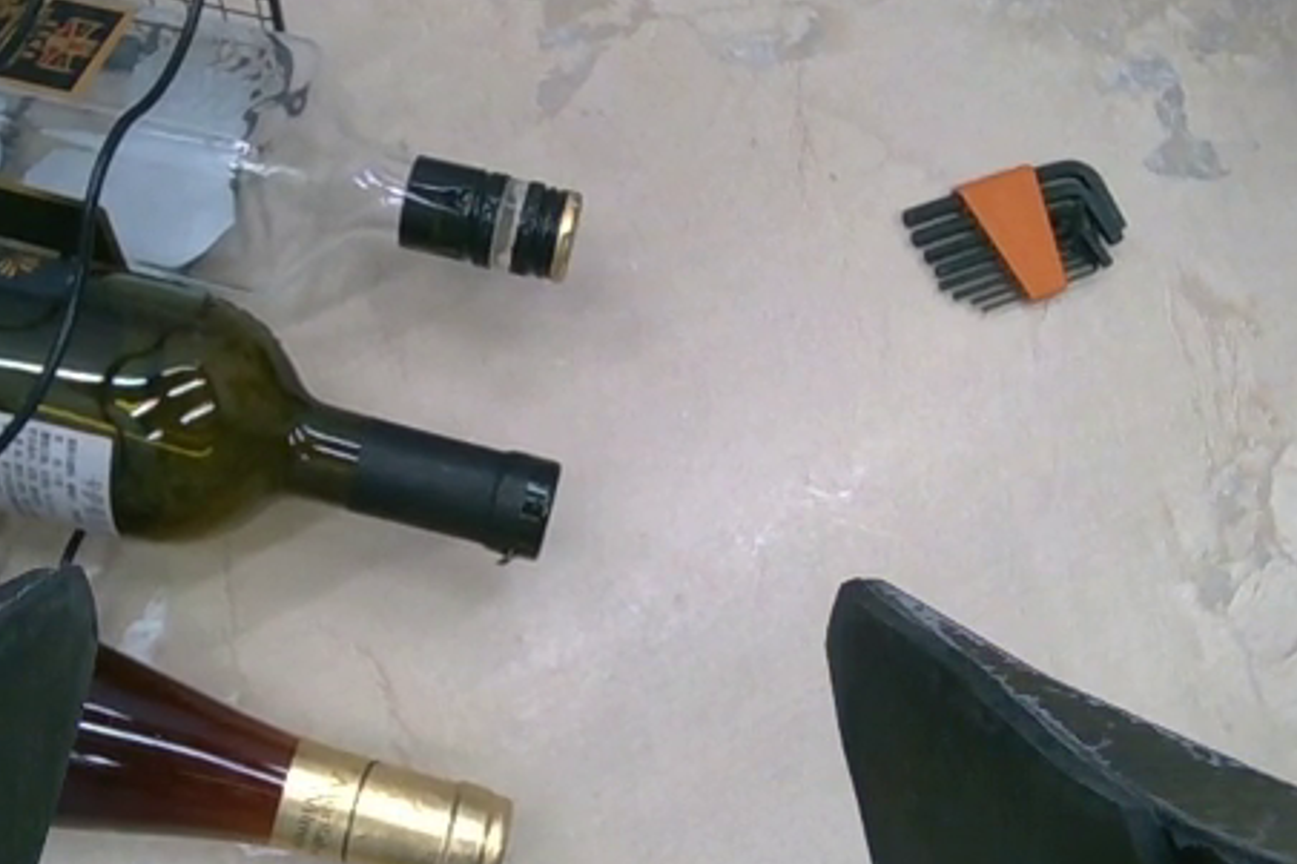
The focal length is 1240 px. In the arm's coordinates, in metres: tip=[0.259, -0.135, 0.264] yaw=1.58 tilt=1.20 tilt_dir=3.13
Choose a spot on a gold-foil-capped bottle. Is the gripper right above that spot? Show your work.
Gold-foil-capped bottle: pixel (394, 816)
Spot straight below the gripper: (435, 760)
Gap right in the image: about -0.011 m
Gap up in the image: about -0.018 m
Image right, in the arm's axes = (cos(yaw), sin(yaw)) = (cos(1.58), sin(1.58)) = (-0.009, 1.000)
Image up, in the arm's axes = (-sin(yaw), cos(yaw)) = (-1.000, -0.009)
Move = gap right * image right + gap up * image up = -0.011 * (-0.009, 1.000) + (-0.018) * (-1.000, -0.009) = (0.018, -0.011) m
Target = tip + move = (0.259, -0.135) + (0.018, -0.011) = (0.277, -0.146) m
Length of the move = sqrt(0.018^2 + (-0.011)^2) = 0.021 m
Lined up (within 0.02 m)? 0.021 >= 0.02, so no
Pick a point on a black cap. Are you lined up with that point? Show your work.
Black cap: pixel (451, 210)
Spot straight below the gripper: (435, 760)
Gap right in the image: about -0.001 m
Gap up in the image: about 0.153 m
Image right, in the arm's axes = (cos(yaw), sin(yaw)) = (cos(1.58), sin(1.58)) = (-0.009, 1.000)
Image up, in the arm's axes = (-sin(yaw), cos(yaw)) = (-1.000, -0.009)
Move = gap right * image right + gap up * image up = -0.001 * (-0.009, 1.000) + 0.153 * (-1.000, -0.009) = (-0.153, -0.002) m
Target = tip + move = (0.259, -0.135) + (-0.153, -0.002) = (0.106, -0.137) m
Length of the move = sqrt((-0.153)^2 + (-0.002)^2) = 0.153 m
Lined up (within 0.02 m)? 0.153 >= 0.02, so no
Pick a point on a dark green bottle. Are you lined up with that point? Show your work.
Dark green bottle: pixel (150, 406)
Spot straight below the gripper: (435, 760)
Gap right in the image: about -0.080 m
Gap up in the image: about 0.085 m
Image right, in the arm's axes = (cos(yaw), sin(yaw)) = (cos(1.58), sin(1.58)) = (-0.009, 1.000)
Image up, in the arm's axes = (-sin(yaw), cos(yaw)) = (-1.000, -0.009)
Move = gap right * image right + gap up * image up = -0.080 * (-0.009, 1.000) + 0.085 * (-1.000, -0.009) = (-0.084, -0.081) m
Target = tip + move = (0.259, -0.135) + (-0.084, -0.081) = (0.175, -0.216) m
Length of the move = sqrt((-0.084)^2 + (-0.081)^2) = 0.117 m
Lined up (within 0.02 m)? 0.117 >= 0.02, so no
